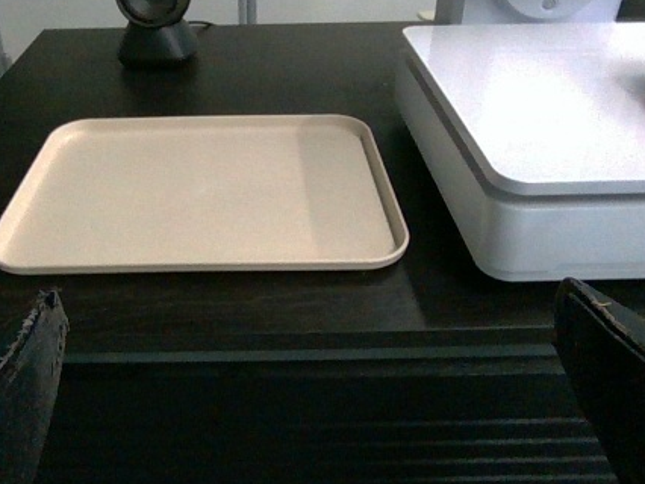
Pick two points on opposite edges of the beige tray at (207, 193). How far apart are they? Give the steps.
Physical size ≈ 30.1 cm
Endpoints: (14, 197), (391, 191)
Apparent size = √((391 − 14)² + (197 − 191)²) = 377 px
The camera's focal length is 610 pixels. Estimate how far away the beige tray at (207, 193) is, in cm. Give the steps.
Depth = focal length × physical size / apparent size = 610 × 30.1 / 377 = 48.7 cm
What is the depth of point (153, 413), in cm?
38.8
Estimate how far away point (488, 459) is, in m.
0.407
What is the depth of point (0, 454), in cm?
6.9
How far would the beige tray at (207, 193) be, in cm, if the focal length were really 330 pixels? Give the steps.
Depth = focal length × physical size / apparent size = 330 × 30.1 / 377 = 26.3 cm
